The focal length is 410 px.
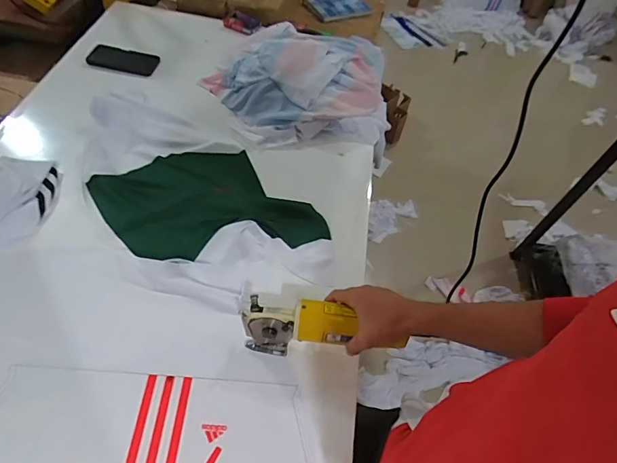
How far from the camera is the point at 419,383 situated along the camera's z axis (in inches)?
56.26

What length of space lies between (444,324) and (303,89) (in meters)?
0.61

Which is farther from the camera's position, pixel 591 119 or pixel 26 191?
pixel 591 119

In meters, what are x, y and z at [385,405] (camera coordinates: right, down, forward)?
(0.260, 0.586, 1.394)

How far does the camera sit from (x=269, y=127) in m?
0.93

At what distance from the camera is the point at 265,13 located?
1206 millimetres

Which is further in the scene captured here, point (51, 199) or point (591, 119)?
point (591, 119)

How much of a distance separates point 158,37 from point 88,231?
666 millimetres

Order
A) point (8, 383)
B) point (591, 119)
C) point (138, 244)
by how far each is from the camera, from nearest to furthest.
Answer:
point (8, 383), point (138, 244), point (591, 119)

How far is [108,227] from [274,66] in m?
0.51

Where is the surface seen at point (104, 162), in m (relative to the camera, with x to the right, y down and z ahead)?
(-0.403, -0.136, 0.812)

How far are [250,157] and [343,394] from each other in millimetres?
531

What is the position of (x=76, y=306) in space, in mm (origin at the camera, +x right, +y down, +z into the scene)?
(-367, 119, 648)

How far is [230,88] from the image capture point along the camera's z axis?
98.2cm

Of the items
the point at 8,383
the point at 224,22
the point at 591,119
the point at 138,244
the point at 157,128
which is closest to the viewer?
the point at 8,383

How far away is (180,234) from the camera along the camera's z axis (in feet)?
2.46

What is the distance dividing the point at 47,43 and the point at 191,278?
3.589 ft

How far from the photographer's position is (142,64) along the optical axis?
1.06 m

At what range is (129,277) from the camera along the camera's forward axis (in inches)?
26.74

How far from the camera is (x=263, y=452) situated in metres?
0.56

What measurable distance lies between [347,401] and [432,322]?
0.18 m

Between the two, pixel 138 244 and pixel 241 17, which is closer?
pixel 138 244

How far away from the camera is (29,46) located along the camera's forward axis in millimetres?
1315
